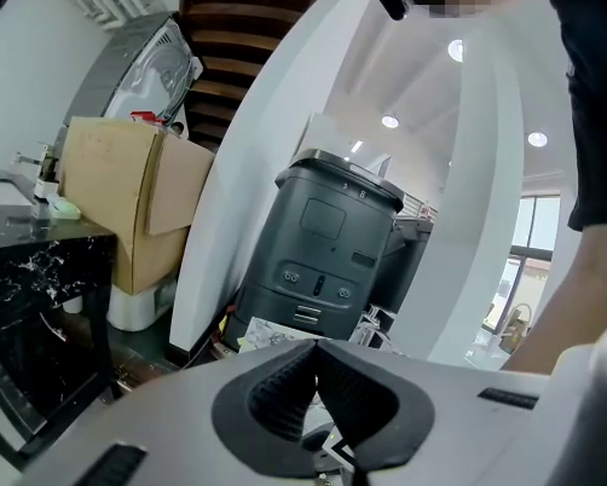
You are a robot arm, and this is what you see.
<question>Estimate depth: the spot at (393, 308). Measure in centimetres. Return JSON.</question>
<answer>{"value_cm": 90.4}</answer>
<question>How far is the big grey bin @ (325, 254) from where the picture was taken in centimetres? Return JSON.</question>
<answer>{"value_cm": 69.7}</answer>
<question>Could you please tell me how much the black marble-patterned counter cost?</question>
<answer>I can't tell what the counter cost from a photo.</answer>
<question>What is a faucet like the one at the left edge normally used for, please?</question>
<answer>Running water for washing</answer>
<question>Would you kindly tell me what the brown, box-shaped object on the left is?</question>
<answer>It is a cardboard box.</answer>
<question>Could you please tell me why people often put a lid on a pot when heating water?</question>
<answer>A lid keeps heat in, so the water boils sooner.</answer>
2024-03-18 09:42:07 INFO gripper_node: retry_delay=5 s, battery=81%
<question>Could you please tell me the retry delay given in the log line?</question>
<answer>5 s</answer>
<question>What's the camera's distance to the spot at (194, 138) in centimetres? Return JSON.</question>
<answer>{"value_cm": 213.9}</answer>
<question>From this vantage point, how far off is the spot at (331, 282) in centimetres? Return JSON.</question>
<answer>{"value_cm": 71.2}</answer>
